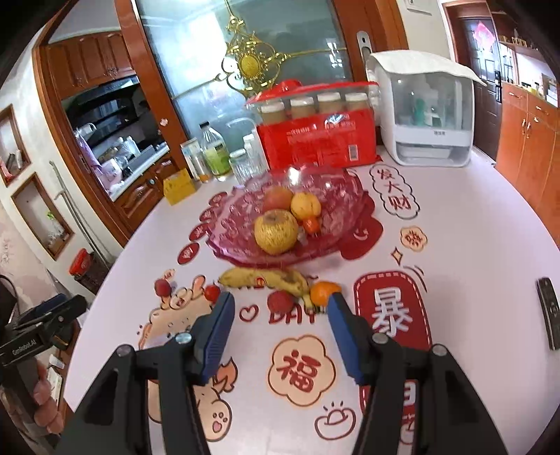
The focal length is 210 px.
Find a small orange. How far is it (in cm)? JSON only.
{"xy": [319, 293], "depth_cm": 25.4}
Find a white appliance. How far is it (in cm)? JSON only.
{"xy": [426, 92], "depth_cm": 32.0}
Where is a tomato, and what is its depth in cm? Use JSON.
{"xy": [312, 226], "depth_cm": 35.7}
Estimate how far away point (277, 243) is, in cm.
31.7
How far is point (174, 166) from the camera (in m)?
1.71
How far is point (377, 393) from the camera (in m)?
0.05
